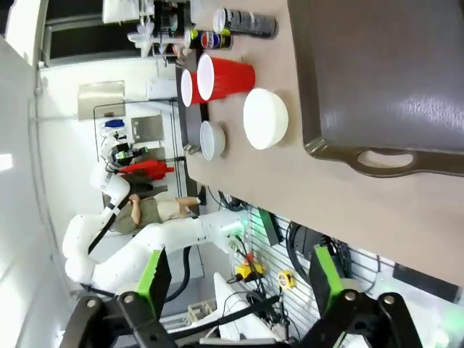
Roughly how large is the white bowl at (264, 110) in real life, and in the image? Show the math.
True size ≈ 10.4 cm
Edge pixels: (266, 90), (266, 148)
Size in pixels = 148 − 90 = 58 px
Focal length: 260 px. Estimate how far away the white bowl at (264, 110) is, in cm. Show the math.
Distance = focal length × true size ÷ size in pixels = 260 × 10.4 ÷ 58 = 46.6 cm
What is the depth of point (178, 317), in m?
4.602
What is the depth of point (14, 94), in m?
2.436
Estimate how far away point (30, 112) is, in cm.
296.0
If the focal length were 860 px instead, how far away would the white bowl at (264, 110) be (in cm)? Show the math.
Distance = focal length × true size ÷ size in pixels = 860 × 10.4 ÷ 58 = 154.2 cm
